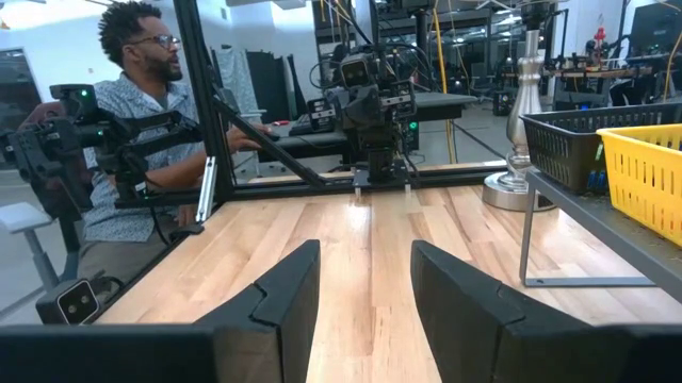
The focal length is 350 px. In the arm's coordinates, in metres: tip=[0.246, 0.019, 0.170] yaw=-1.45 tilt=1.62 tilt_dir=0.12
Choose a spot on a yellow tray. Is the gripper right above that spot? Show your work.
Yellow tray: pixel (643, 149)
Spot straight below the gripper: below the image
Gap right in the image ~ 0.172 m
Gap up in the image ~ 0.104 m
Image right, in the arm's axes = (cos(yaw), sin(yaw)) = (cos(-1.45), sin(-1.45)) = (0.121, -0.993)
Image up, in the arm's axes = (-sin(yaw), cos(yaw)) = (0.993, 0.121)
Move = gap right * image right + gap up * image up = 0.172 * (0.121, -0.993) + 0.104 * (0.993, 0.121) = (0.124, -0.158) m
New position = tip + move = (0.246, 0.019) + (0.124, -0.158) = (0.370, -0.139) m
Length of the move = sqrt(0.124**2 + (-0.158)**2) = 0.201 m
Lined up (within 0.02 m)? 0.201 >= 0.02, so no
